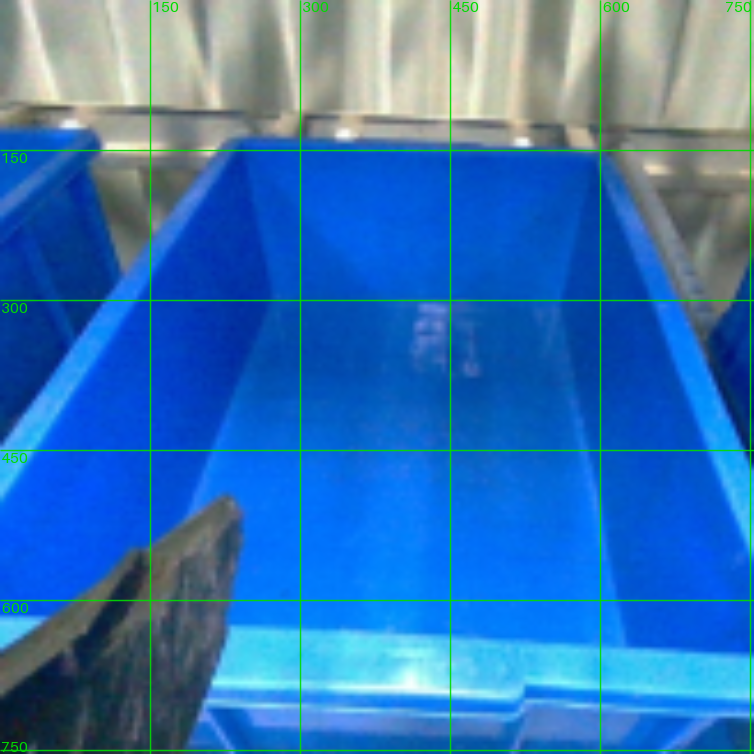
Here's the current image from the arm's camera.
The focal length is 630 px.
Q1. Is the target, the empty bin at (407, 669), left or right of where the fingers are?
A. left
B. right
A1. A

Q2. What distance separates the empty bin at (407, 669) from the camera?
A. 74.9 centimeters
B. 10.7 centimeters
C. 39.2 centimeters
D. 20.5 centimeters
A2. D

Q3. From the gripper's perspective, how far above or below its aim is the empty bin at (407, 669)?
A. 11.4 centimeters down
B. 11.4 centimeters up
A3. A

